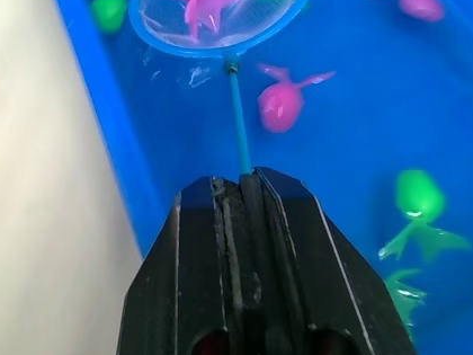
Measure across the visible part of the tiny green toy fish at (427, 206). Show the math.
Physical span ≈ 3.2 cm
Endpoints: (424, 257), (429, 176)
Span in pixels = √((429 − 424)² + (257 − 176)²) = 81 px
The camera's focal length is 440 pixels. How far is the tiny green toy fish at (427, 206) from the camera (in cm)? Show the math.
Distance from the camera = focal length × physical span / span in pixels = 440 × 3.2 / 81 = 17.4 cm
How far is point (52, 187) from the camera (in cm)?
20.6
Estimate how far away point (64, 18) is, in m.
0.17
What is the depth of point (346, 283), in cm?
6.1
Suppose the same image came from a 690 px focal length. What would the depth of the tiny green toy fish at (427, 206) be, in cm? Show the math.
Distance from the camera = focal length × physical span / span in pixels = 690 × 3.2 / 81 = 27.3 cm
